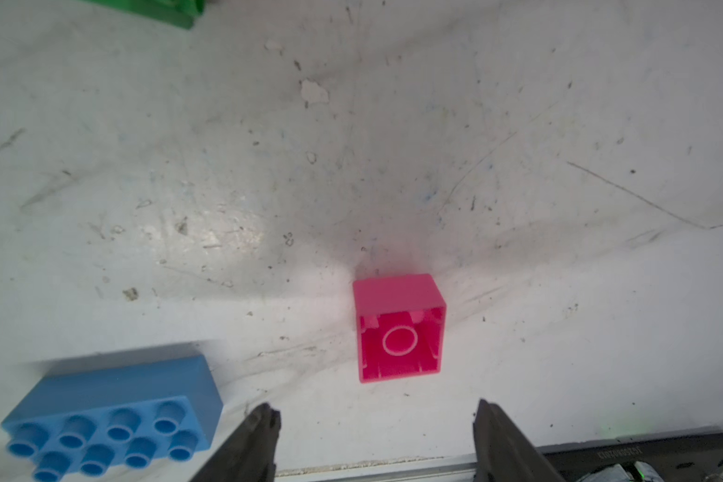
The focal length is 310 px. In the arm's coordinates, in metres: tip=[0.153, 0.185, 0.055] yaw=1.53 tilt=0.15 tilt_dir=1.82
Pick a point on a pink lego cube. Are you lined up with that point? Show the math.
Pink lego cube: at (398, 330)
Where the gripper would land: (372, 367)
Error right in the image ≈ 0.011 m
Error up in the image ≈ 0.010 m
Image right, in the arm's axes = (cos(yaw), sin(yaw)) = (cos(1.53), sin(1.53)) = (0.041, 0.999)
Image up, in the arm's axes = (-sin(yaw), cos(yaw)) = (-0.999, 0.041)
Move = error right * image right + error up * image up = 0.011 * (0.041, 0.999) + 0.010 * (-0.999, 0.041) = (-0.010, 0.011) m
New position = tip + move = (0.153, 0.185) + (-0.010, 0.011) = (0.143, 0.196) m
Length of the move = sqrt((-0.010)^2 + 0.011^2) = 0.015 m
Lined up (within 0.02 m)? 0.015 < 0.02, so yes
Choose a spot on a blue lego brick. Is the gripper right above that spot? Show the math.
Blue lego brick: at (113, 407)
Where the gripper would land: (372, 367)
Error right in the image ≈ -0.095 m
Error up in the image ≈ -0.013 m
Image right, in the arm's axes = (cos(yaw), sin(yaw)) = (cos(1.53), sin(1.53)) = (0.041, 0.999)
Image up, in the arm's axes = (-sin(yaw), cos(yaw)) = (-0.999, 0.041)
Move = error right * image right + error up * image up = -0.095 * (0.041, 0.999) + (-0.013) * (-0.999, 0.041) = (0.009, -0.095) m
New position = tip + move = (0.153, 0.185) + (0.009, -0.095) = (0.162, 0.090) m
Length of the move = sqrt(0.009^2 + (-0.095)^2) = 0.095 m
Lined up (within 0.02 m)? 0.095 >= 0.02, so no
